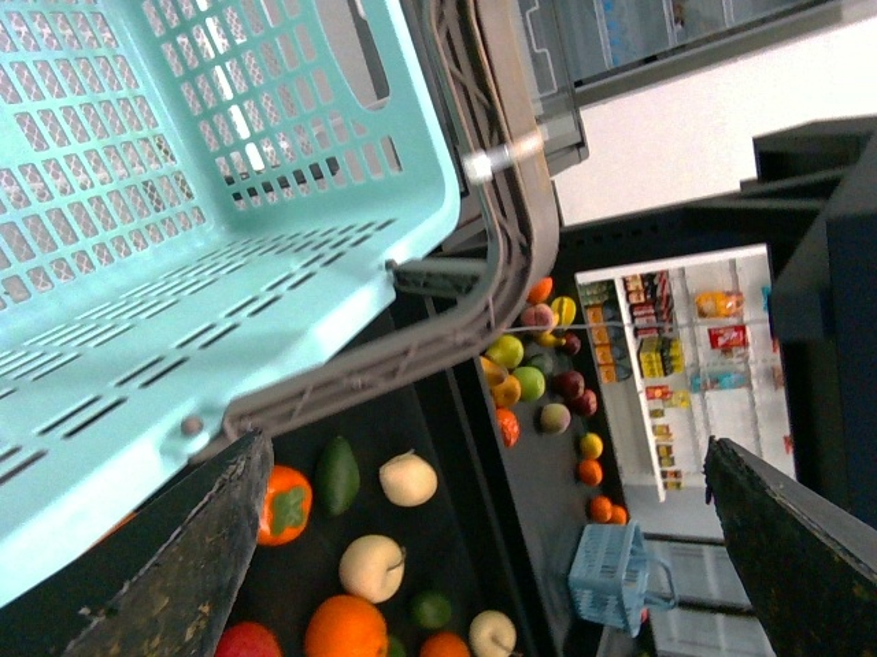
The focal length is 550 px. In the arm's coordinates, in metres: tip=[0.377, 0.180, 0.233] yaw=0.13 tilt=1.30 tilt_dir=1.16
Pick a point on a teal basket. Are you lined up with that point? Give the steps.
Teal basket: at (165, 204)
Where the gripper would land if it went straight down: (88, 493)
Gap right in the image: about 0.085 m
Gap up in the image: about 0.220 m
Image right, in the arm's axes = (cos(yaw), sin(yaw)) = (cos(0.13), sin(0.13)) = (0.992, 0.130)
Image up, in the arm's axes = (-sin(yaw), cos(yaw)) = (-0.130, 0.992)
Move = gap right * image right + gap up * image up = 0.085 * (0.992, 0.130) + 0.220 * (-0.130, 0.992) = (0.056, 0.229) m
Target = tip + move = (0.377, 0.180) + (0.056, 0.229) = (0.433, 0.409) m
Distance to move = sqrt(0.056^2 + 0.229^2) = 0.236 m
Lined up (within 0.02 m)? 0.236 >= 0.02, so no
